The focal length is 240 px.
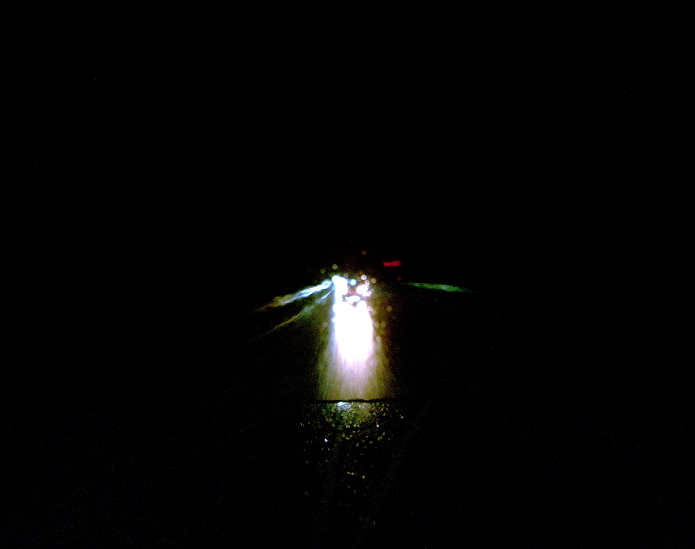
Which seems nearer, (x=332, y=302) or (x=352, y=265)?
(x=332, y=302)

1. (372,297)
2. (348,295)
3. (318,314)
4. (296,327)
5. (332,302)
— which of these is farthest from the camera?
(372,297)

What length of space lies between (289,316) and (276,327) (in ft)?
7.55

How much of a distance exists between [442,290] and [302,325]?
1172 cm

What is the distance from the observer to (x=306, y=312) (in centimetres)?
1151

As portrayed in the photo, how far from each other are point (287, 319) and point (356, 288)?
848cm

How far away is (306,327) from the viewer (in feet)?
26.9

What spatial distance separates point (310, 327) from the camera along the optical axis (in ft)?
27.2

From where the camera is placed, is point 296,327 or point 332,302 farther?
point 332,302

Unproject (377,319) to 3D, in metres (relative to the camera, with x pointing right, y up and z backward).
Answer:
(1.10, -1.63, -9.30)

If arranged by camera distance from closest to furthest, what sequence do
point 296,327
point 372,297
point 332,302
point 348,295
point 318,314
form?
point 296,327 < point 318,314 < point 332,302 < point 348,295 < point 372,297

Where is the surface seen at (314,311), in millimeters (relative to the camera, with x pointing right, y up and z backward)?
(-1672, -1696, -12002)

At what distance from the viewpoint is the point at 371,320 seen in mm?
9211

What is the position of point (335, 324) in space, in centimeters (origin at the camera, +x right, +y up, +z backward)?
(-47, -168, -873)

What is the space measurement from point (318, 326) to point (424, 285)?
49.3 ft

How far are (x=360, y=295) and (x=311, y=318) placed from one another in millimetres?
7976

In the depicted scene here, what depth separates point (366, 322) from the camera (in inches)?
354

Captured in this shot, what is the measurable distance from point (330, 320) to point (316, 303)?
5.93 meters

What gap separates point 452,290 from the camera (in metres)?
15.8

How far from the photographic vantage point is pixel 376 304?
13851 mm

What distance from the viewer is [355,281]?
1773 cm

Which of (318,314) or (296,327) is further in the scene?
(318,314)

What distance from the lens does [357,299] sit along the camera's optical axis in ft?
58.1
